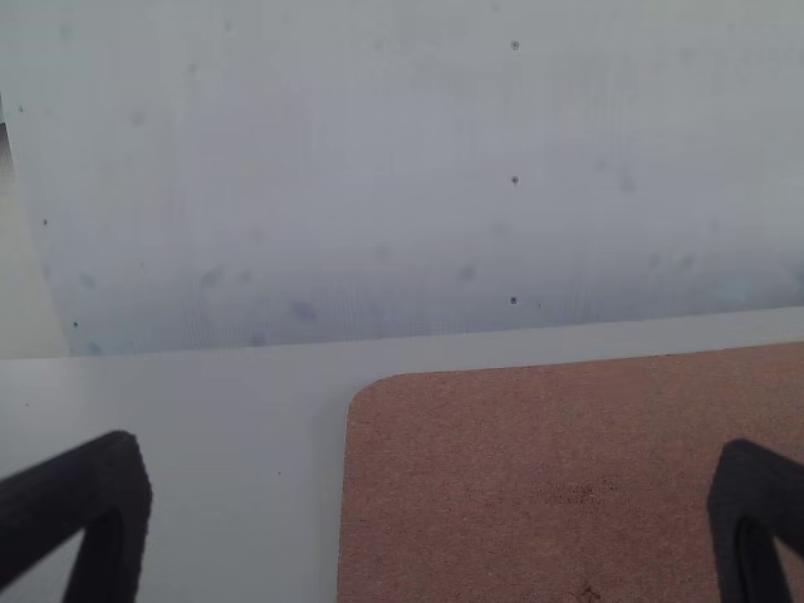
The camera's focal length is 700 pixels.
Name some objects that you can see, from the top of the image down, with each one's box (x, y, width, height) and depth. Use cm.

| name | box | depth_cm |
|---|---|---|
| white panel | [0, 0, 804, 354] | 71.4 |
| white panel | [0, 308, 804, 295] | 40.5 |
| brown mat | [338, 344, 466, 259] | 36.8 |

